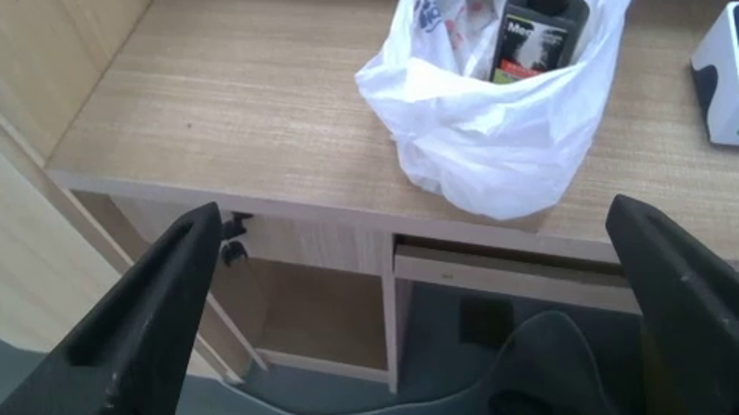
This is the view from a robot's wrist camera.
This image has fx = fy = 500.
Estimate the camera's range to point (106, 206). 504 millimeters.
Can the camera see the bottle right now? Yes.
Is point (530, 123) more in the foreground than point (220, 403)? Yes.
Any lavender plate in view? No.
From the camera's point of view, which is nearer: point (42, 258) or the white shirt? I can't spot any white shirt.
